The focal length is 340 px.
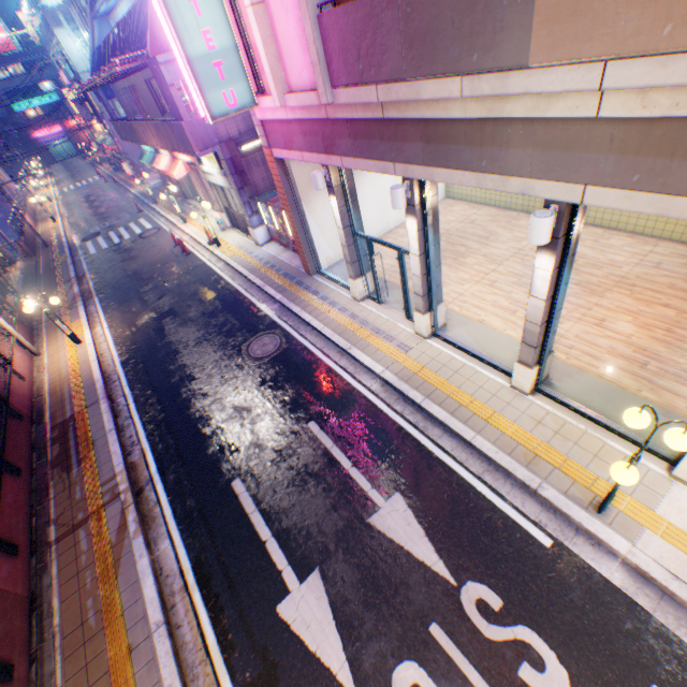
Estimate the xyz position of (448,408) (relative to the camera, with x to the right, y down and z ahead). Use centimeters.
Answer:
(234, 145, 768)

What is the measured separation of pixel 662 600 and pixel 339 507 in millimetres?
5020

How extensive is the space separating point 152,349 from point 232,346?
3.30m

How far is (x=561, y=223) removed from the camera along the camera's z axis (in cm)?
493

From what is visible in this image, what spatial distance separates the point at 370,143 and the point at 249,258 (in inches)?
393

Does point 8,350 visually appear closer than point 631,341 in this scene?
No

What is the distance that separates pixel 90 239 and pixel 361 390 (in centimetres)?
2531

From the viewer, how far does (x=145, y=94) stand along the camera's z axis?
1888 cm

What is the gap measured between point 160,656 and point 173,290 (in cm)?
1332

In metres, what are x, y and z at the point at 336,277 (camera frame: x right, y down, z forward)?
(-0.26, -2.46, 12.80)

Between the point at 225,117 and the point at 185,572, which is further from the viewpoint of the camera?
the point at 225,117

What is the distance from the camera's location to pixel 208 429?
29.7 feet

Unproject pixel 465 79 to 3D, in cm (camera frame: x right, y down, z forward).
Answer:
(164, -355, 463)

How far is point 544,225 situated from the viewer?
4.74m

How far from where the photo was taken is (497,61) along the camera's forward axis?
4.21m

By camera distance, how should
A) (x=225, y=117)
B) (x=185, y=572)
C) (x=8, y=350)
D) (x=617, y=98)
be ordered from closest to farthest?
(x=617, y=98), (x=185, y=572), (x=225, y=117), (x=8, y=350)

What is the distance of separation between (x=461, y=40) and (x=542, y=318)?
4.35m

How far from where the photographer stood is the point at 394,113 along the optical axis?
594 centimetres

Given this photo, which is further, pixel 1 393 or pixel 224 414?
pixel 1 393

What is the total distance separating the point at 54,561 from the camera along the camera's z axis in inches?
280

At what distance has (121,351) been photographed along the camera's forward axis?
12.8m

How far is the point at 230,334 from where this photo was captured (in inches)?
473

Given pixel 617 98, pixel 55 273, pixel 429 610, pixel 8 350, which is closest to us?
pixel 617 98
